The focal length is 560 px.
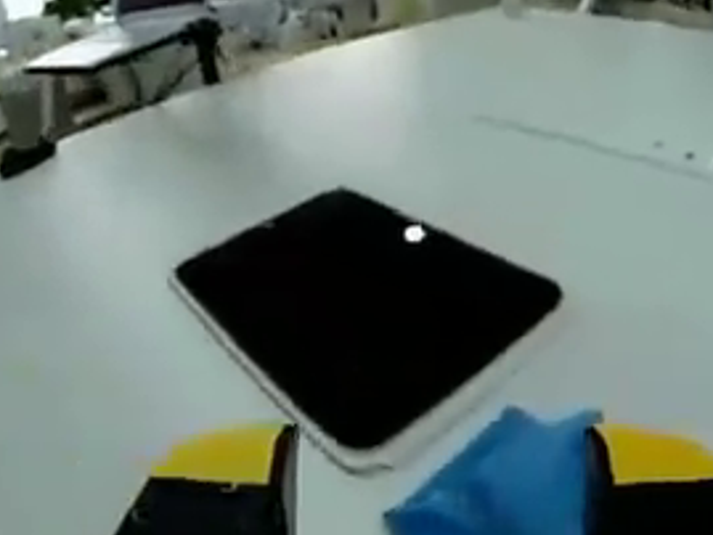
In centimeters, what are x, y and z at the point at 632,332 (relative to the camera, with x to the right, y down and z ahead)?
(14.6, 3.9, 27.4)

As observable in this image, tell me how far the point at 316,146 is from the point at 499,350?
355 millimetres

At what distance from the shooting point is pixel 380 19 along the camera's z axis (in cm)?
440.6

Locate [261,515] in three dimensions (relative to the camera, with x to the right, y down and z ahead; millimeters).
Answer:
(-16, 40, 83)

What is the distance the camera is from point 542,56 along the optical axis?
0.75m

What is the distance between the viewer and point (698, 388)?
0.23 m

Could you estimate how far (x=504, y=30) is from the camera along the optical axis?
37.19 inches

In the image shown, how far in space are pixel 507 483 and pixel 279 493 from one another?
134 millimetres

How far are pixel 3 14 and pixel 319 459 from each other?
4681 millimetres

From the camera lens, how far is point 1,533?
0.714 ft

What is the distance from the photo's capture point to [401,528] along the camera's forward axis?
19.9 cm

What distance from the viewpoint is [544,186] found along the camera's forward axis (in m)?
0.42

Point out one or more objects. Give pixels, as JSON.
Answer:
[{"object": "mirror", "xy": [367, 311]}]

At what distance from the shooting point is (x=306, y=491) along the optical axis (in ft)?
0.76

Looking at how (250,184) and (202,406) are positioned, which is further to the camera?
(250,184)

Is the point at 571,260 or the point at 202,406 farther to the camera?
the point at 571,260

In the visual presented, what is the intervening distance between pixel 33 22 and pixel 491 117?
8.708 feet
